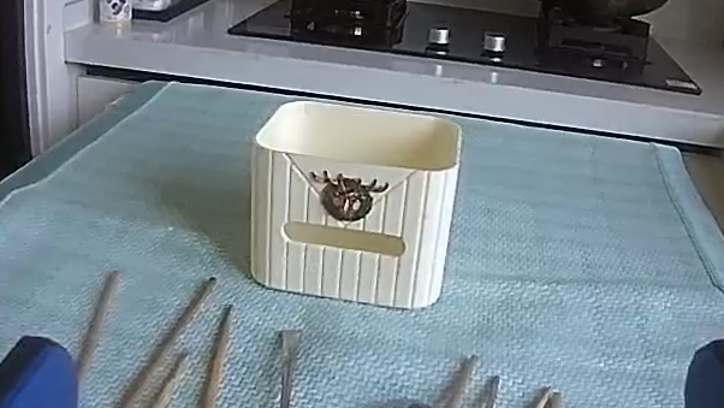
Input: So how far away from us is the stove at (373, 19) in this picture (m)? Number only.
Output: 1.252
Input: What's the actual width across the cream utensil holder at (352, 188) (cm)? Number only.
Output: 15.6
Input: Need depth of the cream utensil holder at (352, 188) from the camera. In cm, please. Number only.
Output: 55.5
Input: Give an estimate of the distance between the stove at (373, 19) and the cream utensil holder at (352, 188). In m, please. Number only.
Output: 0.732
